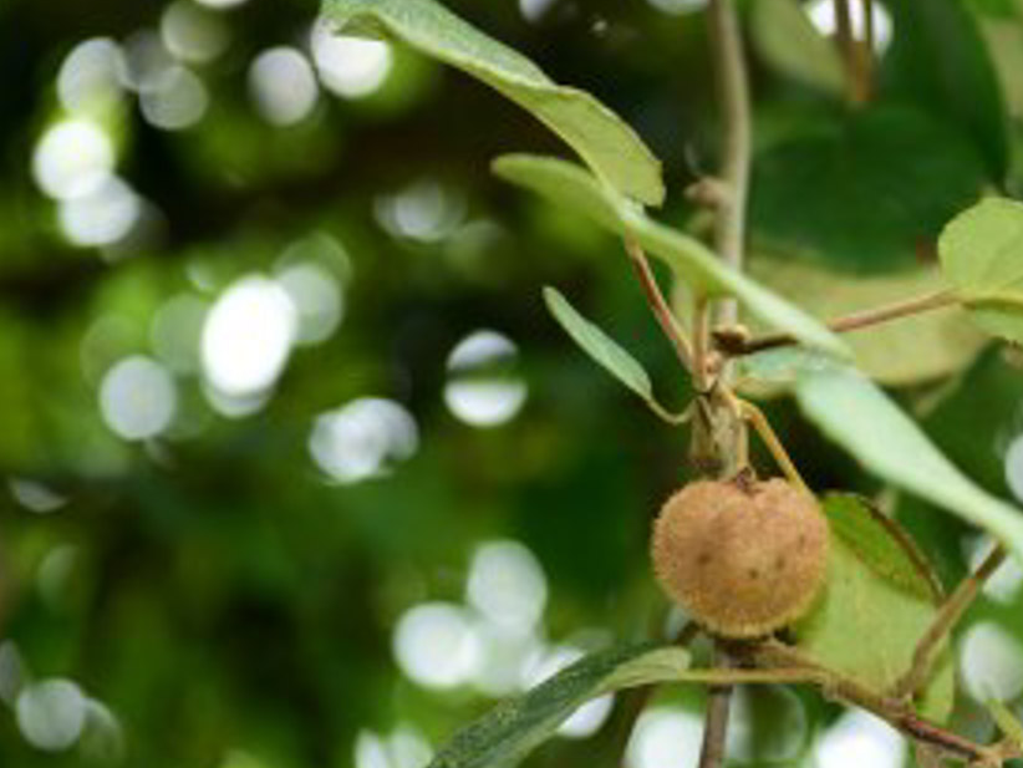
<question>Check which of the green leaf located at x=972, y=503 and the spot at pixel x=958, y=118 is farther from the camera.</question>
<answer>I'd go with the spot at pixel x=958, y=118.</answer>
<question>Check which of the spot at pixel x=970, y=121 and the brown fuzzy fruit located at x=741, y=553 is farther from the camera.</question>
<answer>I'd go with the spot at pixel x=970, y=121.</answer>
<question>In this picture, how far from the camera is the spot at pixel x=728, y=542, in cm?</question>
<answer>I'd say 68.1 centimeters.</answer>
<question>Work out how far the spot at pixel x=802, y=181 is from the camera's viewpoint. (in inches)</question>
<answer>About 38.6 inches.</answer>
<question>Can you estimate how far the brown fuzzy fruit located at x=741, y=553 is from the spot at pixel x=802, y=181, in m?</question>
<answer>I get 0.312 meters.</answer>
